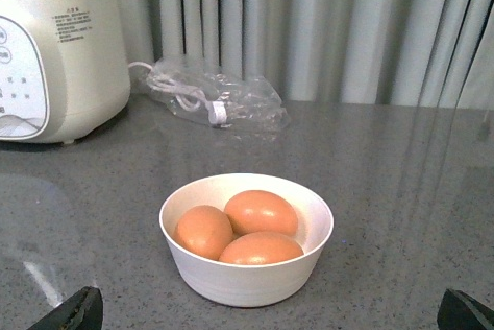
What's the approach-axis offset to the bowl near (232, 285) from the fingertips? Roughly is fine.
approximately 0.12 m
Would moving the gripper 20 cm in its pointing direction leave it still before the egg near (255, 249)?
no
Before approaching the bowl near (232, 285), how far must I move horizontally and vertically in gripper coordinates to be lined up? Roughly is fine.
0.01 m to the left, then 0.10 m down
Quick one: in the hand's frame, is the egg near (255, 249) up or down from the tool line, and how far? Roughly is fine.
0.08 m down
